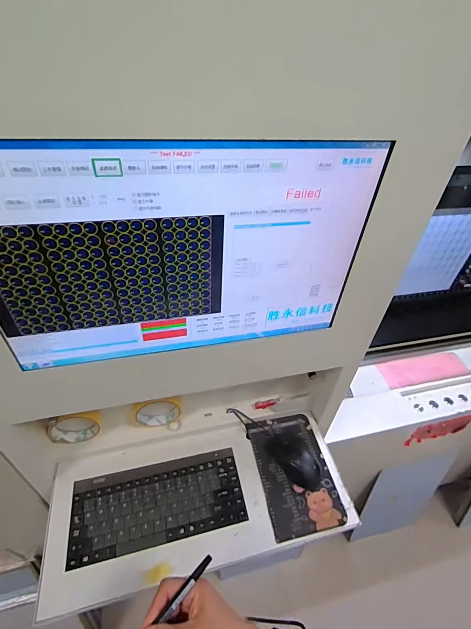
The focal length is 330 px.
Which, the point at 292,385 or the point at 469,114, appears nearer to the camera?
the point at 469,114

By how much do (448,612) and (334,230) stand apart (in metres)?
1.70

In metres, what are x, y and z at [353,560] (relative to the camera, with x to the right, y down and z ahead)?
(0.446, 0.923, 1.242)

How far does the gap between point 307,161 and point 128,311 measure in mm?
251

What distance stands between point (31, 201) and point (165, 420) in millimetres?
468

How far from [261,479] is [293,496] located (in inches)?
2.40

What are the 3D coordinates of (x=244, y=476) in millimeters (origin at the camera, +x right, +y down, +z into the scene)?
(17, 291, 593)

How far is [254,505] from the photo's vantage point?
0.56 meters

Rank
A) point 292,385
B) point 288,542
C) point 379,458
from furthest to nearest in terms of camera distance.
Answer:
point 379,458 > point 292,385 > point 288,542

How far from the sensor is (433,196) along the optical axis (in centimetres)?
36.8

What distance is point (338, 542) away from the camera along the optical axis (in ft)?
4.08

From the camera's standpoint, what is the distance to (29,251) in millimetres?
307

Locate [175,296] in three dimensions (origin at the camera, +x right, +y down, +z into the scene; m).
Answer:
(-0.070, -0.021, 0.380)

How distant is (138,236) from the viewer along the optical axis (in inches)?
12.66

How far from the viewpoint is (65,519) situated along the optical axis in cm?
52.6

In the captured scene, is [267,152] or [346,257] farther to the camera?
[346,257]

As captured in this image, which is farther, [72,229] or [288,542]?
[288,542]

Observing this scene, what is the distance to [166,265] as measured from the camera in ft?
1.15

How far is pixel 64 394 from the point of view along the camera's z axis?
67.8 centimetres

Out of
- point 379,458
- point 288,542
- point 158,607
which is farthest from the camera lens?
point 379,458

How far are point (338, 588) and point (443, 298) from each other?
1.16 meters

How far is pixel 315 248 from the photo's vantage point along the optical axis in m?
0.38

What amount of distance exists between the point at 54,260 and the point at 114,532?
44.5 centimetres
